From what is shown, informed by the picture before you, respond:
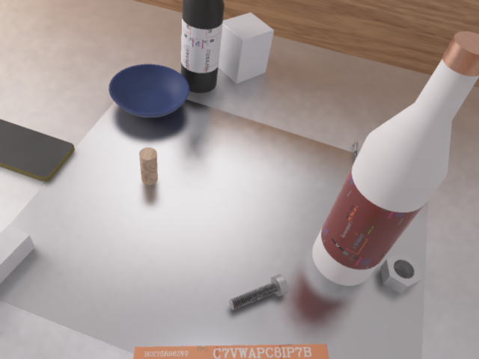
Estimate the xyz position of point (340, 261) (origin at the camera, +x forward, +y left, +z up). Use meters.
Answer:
(0.470, -0.112, -0.091)

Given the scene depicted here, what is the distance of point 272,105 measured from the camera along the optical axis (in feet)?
2.28

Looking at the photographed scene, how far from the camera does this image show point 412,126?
0.34m

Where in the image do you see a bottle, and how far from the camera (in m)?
(396, 171), 0.358 m

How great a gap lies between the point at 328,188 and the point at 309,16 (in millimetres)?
470

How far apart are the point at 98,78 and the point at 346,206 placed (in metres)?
0.47

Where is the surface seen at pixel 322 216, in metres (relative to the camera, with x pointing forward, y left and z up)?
(0.563, -0.109, -0.049)

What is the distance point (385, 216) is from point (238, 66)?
39.7cm

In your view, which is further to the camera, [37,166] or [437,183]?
[37,166]

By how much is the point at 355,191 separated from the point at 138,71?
42.4 centimetres

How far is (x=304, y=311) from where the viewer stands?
474 mm

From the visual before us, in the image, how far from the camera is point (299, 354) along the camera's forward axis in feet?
1.34

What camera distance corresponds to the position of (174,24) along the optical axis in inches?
32.06

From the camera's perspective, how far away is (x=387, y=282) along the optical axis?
503mm

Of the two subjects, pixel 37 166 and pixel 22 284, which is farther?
pixel 37 166

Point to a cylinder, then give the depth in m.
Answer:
(148, 165), 0.531 m

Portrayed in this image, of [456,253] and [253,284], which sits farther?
[456,253]

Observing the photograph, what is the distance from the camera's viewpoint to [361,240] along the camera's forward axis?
16.94 inches

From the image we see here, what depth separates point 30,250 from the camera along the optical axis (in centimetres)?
47.8
